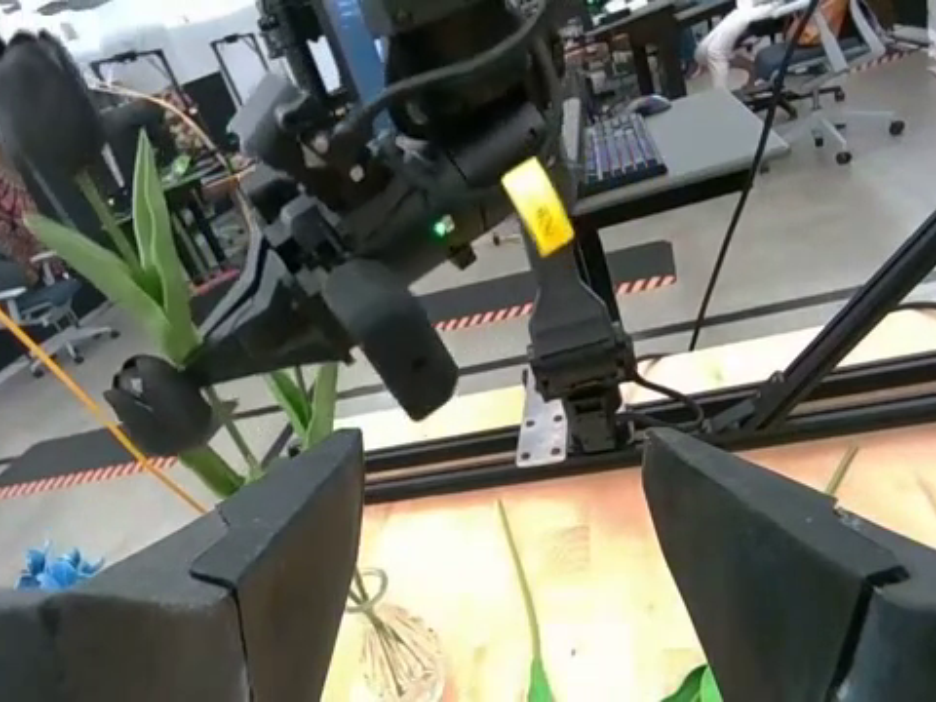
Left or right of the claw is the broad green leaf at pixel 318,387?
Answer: Left.
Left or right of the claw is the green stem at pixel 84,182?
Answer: Left.
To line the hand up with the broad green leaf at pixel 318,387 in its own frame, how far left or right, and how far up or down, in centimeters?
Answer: Left: 8.6 cm, down: 8.6 cm.
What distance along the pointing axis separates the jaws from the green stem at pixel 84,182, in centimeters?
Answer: About 14.5 cm.
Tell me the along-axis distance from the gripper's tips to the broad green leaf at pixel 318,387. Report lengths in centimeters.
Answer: About 24.2 cm.
